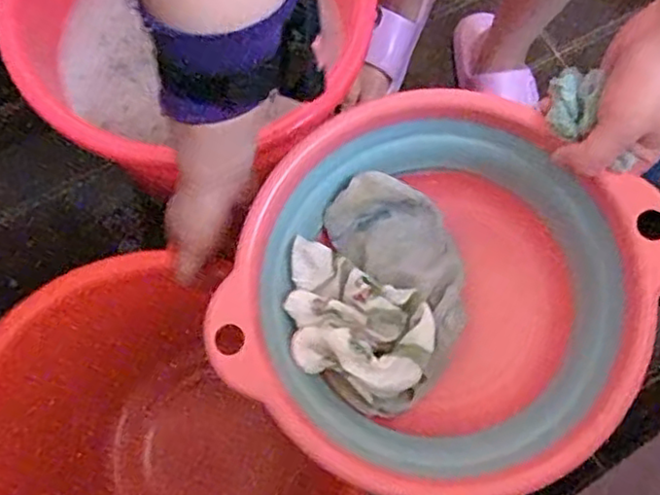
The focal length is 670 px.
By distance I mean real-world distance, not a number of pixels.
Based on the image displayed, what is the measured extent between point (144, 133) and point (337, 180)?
0.940ft

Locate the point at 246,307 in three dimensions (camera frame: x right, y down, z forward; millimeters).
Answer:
(-56, 40, 446)

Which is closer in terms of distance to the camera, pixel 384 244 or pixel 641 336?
pixel 641 336

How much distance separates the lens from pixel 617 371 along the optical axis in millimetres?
419

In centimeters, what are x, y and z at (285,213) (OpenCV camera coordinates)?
(-3.3, -2.5, 48.7)

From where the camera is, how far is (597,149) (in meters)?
0.419

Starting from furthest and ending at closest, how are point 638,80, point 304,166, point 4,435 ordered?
point 4,435 → point 304,166 → point 638,80

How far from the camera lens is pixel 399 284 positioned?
49.4cm

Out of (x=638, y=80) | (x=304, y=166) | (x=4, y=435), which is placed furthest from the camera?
(x=4, y=435)

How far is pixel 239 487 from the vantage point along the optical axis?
560 millimetres

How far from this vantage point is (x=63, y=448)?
21.84 inches

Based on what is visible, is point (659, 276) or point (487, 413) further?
point (487, 413)

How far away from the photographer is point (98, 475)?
55.7 cm

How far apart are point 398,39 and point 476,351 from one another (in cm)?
55.9

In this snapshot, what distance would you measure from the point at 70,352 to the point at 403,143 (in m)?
0.326

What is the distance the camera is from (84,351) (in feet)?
1.858

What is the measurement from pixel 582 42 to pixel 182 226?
0.725 m

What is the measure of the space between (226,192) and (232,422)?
8.18 inches

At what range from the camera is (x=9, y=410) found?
21.40 inches

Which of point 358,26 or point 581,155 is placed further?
point 358,26

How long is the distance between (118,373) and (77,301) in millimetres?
70

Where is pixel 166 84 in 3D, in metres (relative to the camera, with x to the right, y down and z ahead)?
(-0.107, -0.107, 0.437)

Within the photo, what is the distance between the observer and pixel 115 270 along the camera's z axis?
571 mm
